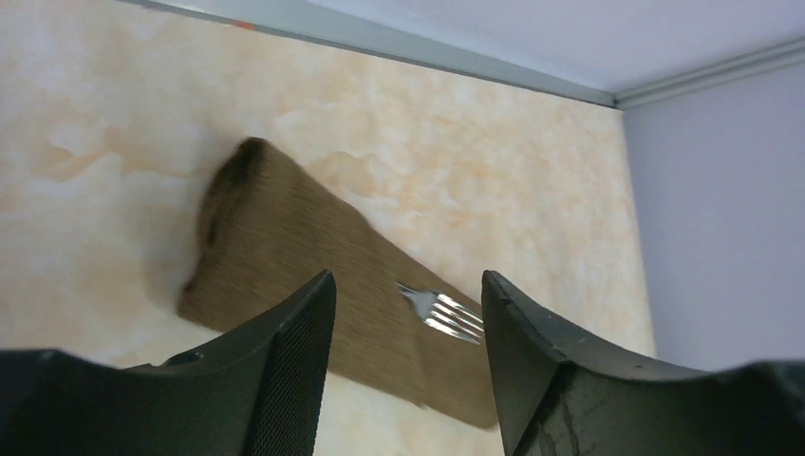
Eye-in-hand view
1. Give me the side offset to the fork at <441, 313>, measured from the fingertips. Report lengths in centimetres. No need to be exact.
2 centimetres right, approximately.
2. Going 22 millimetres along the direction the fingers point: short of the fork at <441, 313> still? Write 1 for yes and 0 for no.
1
